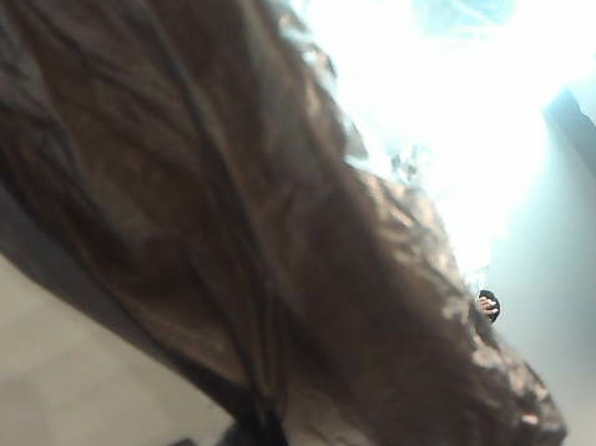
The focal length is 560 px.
Operator: The point at column 418, row 294 — depth? (Unit: cm)
Robot: 8.8cm.
Operator: Determine the distance from the point at column 594, row 315 to the point at column 316, row 206. (Unit: cm)
Robot: 524.2cm.
Operator: Compute the norm of the vector from the point at column 55, row 209 to the point at column 271, row 189. (Unit: cm)
Robot: 3.7cm.
Operator: What depth does the camera see the point at column 316, row 206 at? (Unit: cm)
Robot: 8.7cm.
Operator: Between the point at column 574, row 334 and the point at column 202, row 277, how far is it? (Unit: cm)
Robot: 519.2cm.
Operator: i need the depth for the point at column 574, row 334
(Unit: cm)
Robot: 466.6cm.
